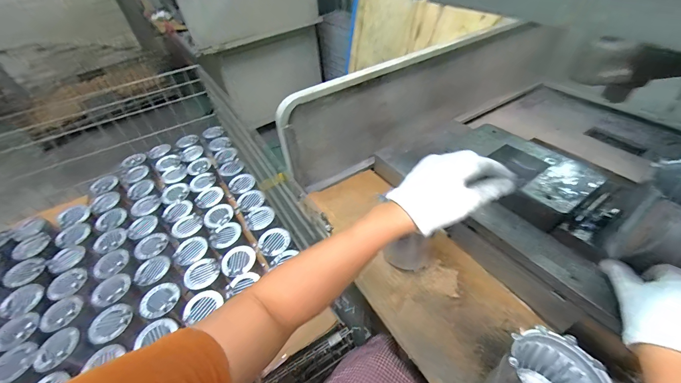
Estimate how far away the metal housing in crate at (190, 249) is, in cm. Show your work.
Edges: (173, 260), (207, 241)
Real size ≈ 10.9 cm
Size in the image = √((207 − 173)² + (260 − 241)²) = 39 px
Focal length ≈ 290 px
Distance = focal length × real size ÷ size in the image = 290 × 10.9 ÷ 39 = 81.1 cm
